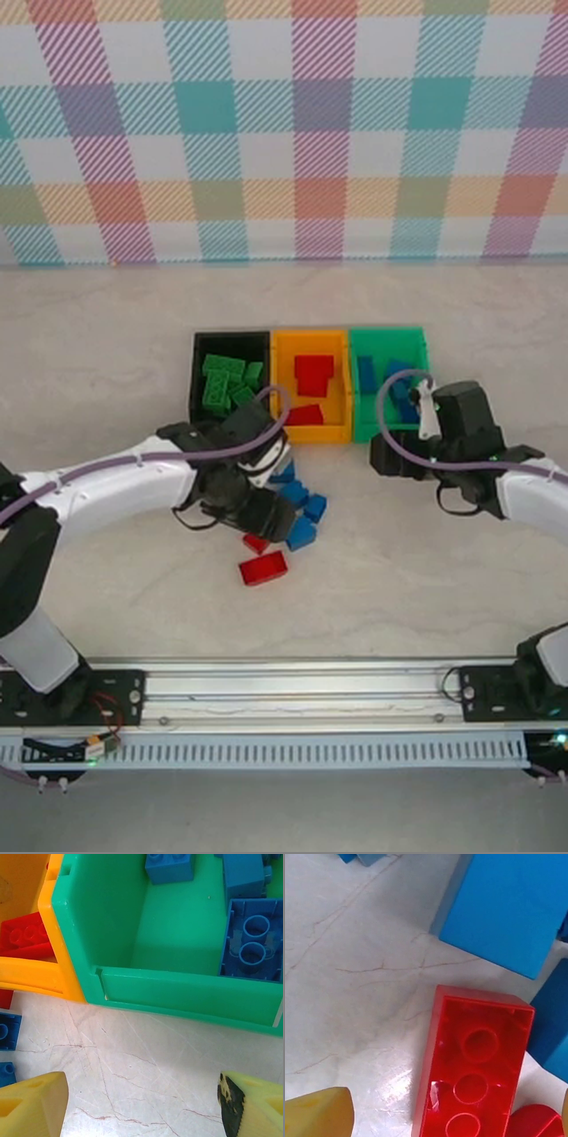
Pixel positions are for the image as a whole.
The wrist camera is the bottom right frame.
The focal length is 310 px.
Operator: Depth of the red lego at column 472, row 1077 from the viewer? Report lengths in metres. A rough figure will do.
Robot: approximately 0.11 metres
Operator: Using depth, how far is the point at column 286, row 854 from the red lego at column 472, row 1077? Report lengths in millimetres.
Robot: approximately 98 millimetres
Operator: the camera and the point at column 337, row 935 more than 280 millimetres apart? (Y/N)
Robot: N
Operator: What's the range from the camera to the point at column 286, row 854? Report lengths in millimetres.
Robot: approximately 105 millimetres
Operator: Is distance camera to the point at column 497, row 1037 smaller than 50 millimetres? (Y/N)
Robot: N
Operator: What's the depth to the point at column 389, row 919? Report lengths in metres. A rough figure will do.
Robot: approximately 0.11 metres
